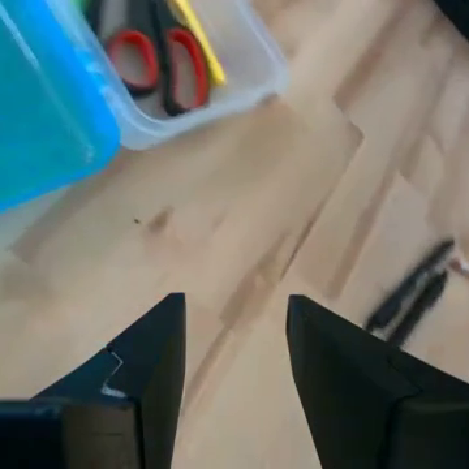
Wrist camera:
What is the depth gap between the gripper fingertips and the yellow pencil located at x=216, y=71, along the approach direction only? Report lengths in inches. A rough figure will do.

8 in

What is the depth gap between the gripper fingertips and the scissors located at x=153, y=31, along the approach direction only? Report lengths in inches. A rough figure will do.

8 in

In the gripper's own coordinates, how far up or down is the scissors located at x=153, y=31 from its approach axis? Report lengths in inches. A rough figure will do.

up: 3 in

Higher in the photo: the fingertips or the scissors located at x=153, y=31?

the scissors located at x=153, y=31

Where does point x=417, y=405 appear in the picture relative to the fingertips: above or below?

below

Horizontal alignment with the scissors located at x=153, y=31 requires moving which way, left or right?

left

